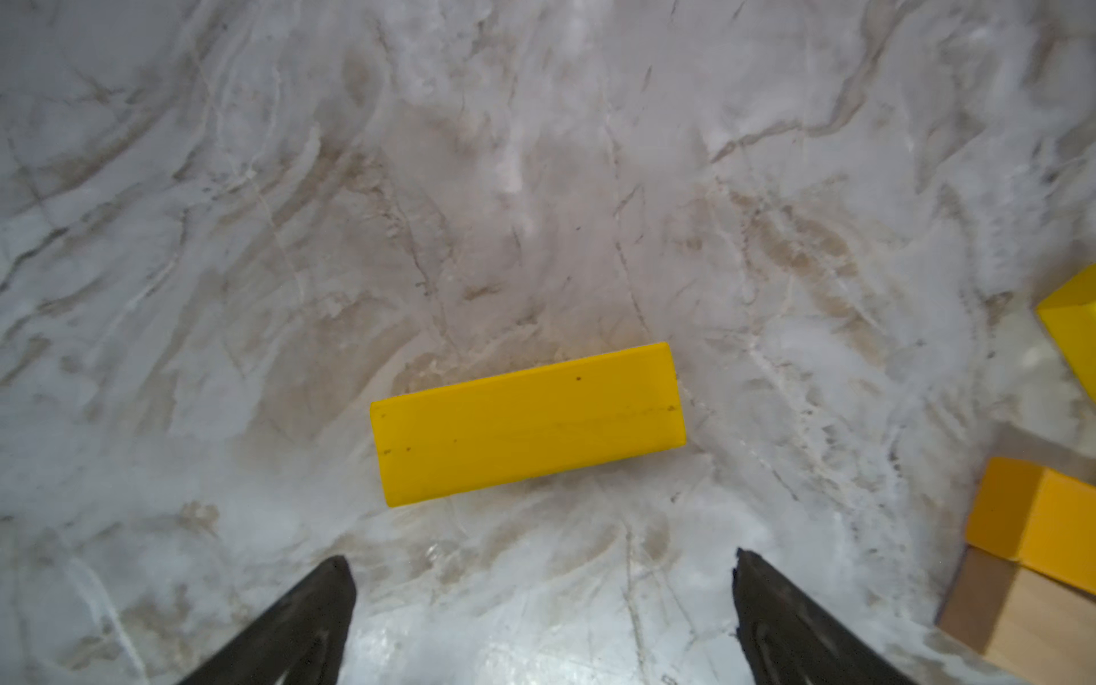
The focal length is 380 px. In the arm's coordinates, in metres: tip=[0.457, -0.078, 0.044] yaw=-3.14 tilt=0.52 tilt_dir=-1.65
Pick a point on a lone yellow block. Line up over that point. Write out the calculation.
Lone yellow block: at (529, 423)
Spot straight below the gripper: (537, 525)
Error right in the picture ≈ -0.003 m
Error up in the picture ≈ 0.032 m
Picture right, in the arm's axes = (cos(yaw), sin(yaw)) = (cos(-3.14), sin(-3.14)) = (-1.000, -0.002)
Picture up, in the arm's axes = (-sin(yaw), cos(yaw)) = (0.002, -1.000)
Move = error right × picture right + error up × picture up = -0.003 × (-1.000, -0.002) + 0.032 × (0.002, -1.000) = (0.003, -0.032) m
Target = tip + move = (0.457, -0.078) + (0.003, -0.032) = (0.460, -0.110) m
Distance to move = √(0.003² + (-0.032)²) = 0.032 m
Lined up before the move (within 0.02 m)? 0.032 ≥ 0.02, so no
